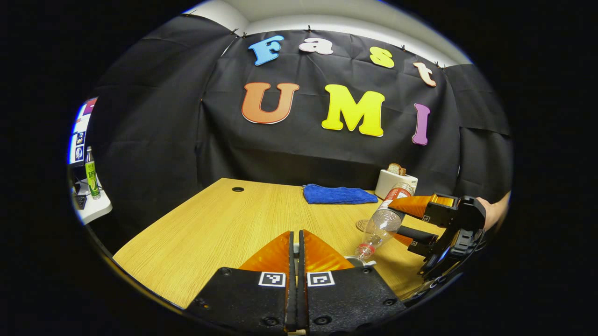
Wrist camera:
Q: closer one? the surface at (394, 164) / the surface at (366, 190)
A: The surface at (394, 164).
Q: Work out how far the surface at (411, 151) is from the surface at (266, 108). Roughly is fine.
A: 863 mm.
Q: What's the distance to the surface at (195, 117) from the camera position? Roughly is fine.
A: 654 mm.
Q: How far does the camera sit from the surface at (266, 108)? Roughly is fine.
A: 706 mm.
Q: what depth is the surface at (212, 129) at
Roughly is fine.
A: 729 mm.
